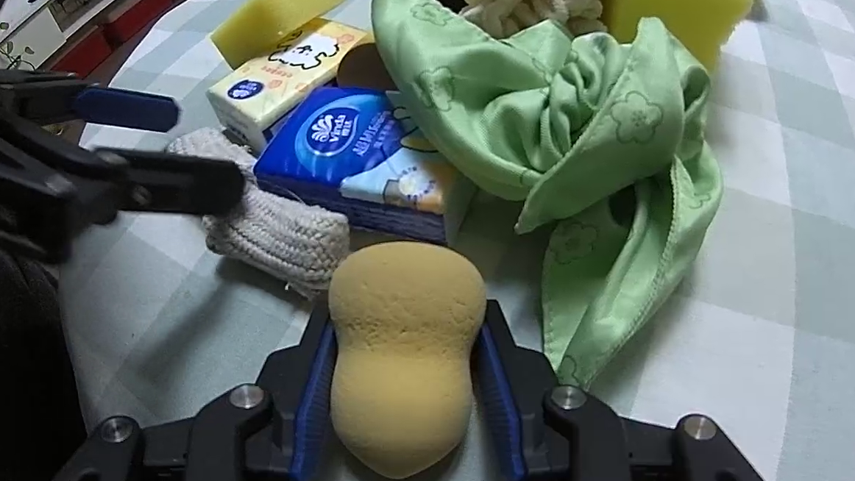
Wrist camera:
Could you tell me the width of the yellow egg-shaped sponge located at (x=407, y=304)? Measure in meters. I'd put it at 0.029 meters.
